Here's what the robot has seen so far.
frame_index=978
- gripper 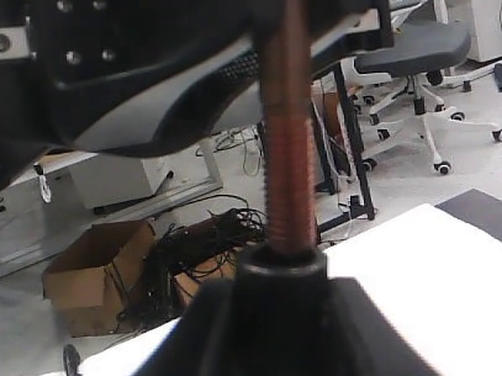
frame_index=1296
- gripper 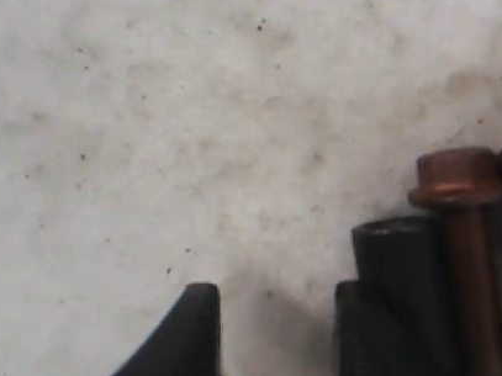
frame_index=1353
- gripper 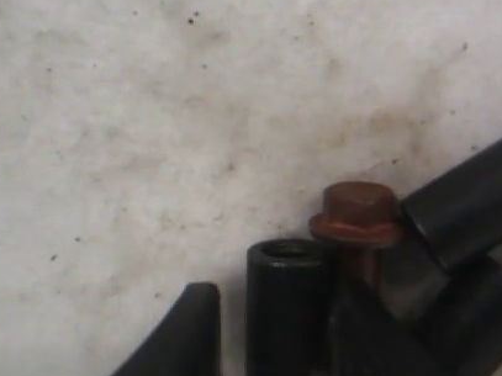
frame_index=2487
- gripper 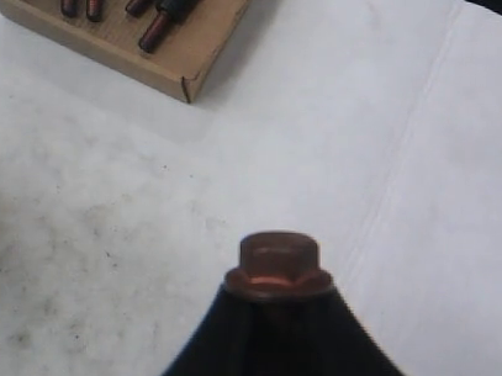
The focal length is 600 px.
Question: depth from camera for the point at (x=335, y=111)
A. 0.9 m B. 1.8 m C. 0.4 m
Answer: C.

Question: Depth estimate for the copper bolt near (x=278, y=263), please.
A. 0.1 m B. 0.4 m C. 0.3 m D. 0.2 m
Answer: A.

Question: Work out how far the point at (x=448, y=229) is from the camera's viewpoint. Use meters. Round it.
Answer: 0.4 m

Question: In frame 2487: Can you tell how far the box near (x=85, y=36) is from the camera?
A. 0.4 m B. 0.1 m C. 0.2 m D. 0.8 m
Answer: A.

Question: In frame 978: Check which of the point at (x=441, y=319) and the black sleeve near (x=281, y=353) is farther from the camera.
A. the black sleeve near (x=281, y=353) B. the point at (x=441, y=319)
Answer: B.

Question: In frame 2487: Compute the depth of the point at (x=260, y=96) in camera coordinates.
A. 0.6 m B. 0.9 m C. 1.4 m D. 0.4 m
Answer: D.

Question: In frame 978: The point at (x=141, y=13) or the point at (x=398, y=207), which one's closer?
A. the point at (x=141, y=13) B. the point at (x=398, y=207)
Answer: A.

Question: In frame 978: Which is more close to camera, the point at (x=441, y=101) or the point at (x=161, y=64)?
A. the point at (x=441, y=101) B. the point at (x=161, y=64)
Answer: B.

